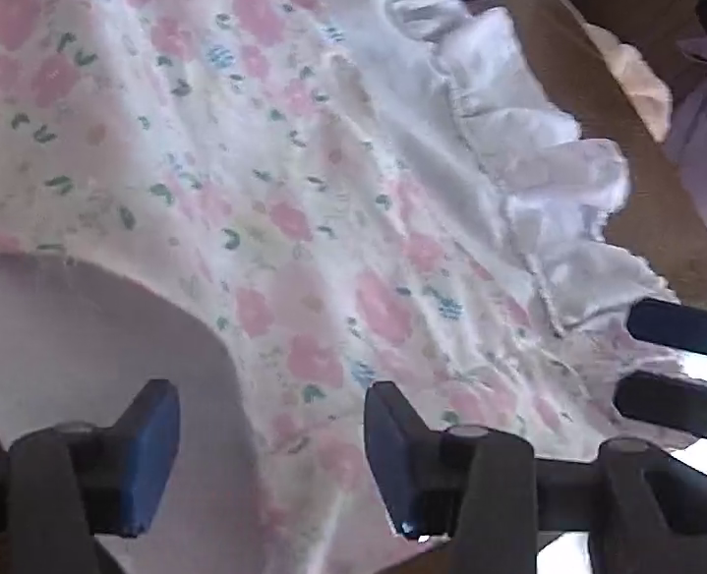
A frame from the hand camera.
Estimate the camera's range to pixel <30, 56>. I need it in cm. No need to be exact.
20 cm
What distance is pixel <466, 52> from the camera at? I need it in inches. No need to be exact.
15 in
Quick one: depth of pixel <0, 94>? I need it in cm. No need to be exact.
19 cm
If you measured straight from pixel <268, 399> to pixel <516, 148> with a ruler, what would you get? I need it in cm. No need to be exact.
21 cm
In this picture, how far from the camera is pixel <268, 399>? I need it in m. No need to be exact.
0.20 m
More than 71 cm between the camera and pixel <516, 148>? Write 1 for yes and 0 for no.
0
